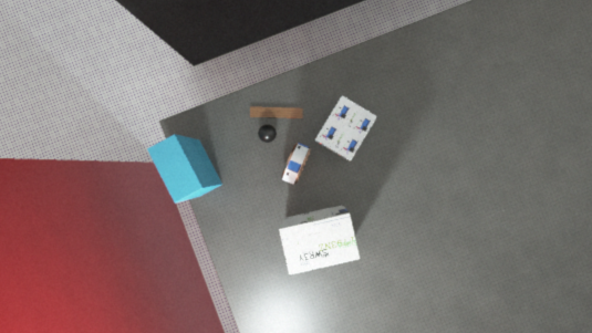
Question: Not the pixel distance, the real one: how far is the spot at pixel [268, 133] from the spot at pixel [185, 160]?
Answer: Roughly 230 millimeters

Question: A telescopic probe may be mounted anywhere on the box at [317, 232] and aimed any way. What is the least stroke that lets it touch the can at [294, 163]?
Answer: Roughly 68 millimeters

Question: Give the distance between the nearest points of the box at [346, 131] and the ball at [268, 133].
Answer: Roughly 84 millimeters

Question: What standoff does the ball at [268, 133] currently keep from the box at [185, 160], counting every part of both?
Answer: Roughly 119 millimeters

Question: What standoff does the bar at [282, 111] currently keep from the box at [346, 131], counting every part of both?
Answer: Roughly 49 millimeters

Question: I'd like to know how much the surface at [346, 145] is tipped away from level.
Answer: Roughly 0°

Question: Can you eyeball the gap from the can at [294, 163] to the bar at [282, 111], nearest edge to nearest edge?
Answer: Roughly 61 millimeters

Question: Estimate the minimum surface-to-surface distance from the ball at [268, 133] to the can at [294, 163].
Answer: Roughly 46 millimeters

